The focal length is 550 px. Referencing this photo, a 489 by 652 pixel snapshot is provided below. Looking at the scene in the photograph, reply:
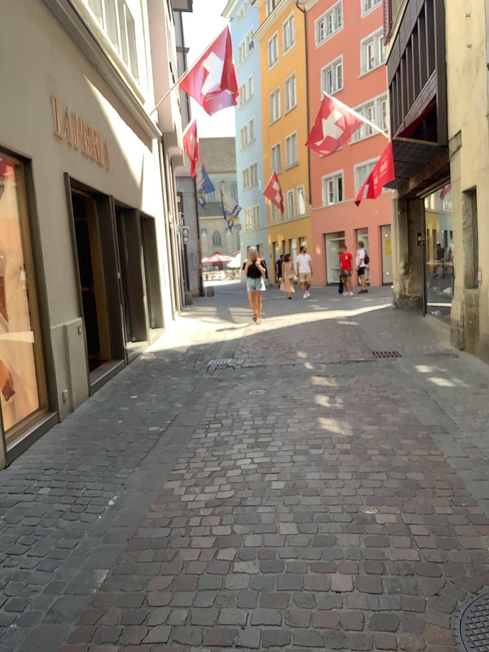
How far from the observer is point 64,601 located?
2.29 metres

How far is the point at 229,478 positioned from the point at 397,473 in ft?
3.42

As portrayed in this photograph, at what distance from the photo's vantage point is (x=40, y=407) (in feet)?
16.1

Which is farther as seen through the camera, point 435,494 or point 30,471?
point 30,471

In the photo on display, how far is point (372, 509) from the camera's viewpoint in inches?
115

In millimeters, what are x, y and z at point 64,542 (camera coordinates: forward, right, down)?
(2773, -920, 1105)

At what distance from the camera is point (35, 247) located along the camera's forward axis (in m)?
4.80

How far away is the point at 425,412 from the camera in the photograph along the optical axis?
15.1 feet

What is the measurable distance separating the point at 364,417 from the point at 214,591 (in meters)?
2.58

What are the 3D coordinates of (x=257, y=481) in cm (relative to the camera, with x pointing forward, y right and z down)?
(338, 7, 97)

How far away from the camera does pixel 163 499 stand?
321cm

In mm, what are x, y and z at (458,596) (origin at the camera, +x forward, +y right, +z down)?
(2182, 847, 1082)

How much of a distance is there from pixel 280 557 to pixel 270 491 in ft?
2.41

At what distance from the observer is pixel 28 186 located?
4719 millimetres

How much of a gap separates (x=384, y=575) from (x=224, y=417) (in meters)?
2.64

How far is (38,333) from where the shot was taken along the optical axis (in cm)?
478

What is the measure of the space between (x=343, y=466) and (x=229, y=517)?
957mm

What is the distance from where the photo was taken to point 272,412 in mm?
4879

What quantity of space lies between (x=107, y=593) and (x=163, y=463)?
1509 mm
